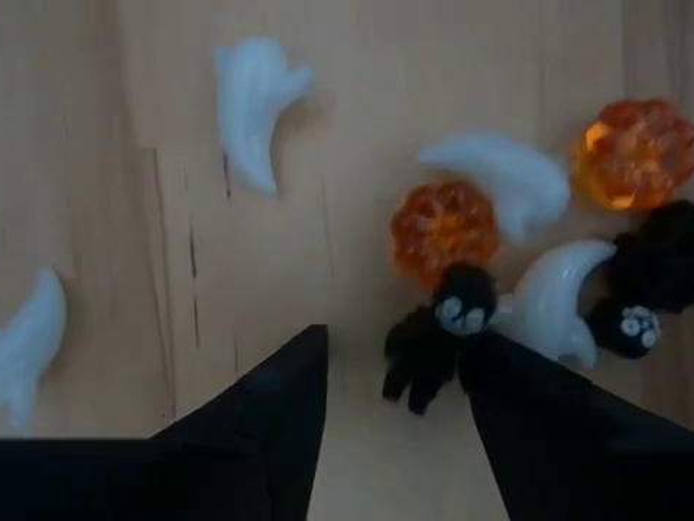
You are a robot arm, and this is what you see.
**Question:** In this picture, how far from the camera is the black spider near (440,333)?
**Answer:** ~0.094 m

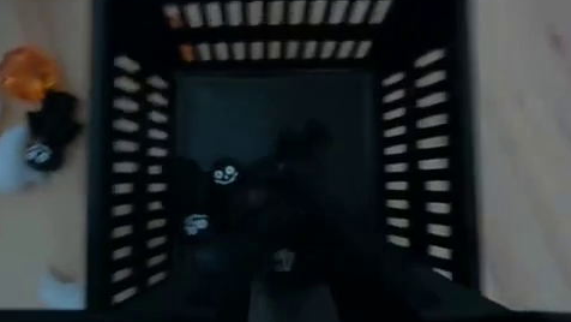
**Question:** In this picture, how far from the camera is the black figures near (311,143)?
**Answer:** ~0.165 m

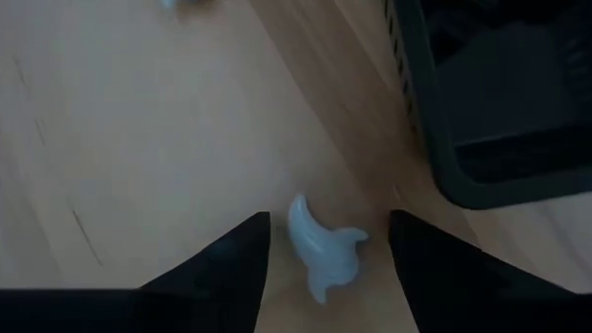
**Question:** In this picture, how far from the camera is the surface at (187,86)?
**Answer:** ~0.120 m

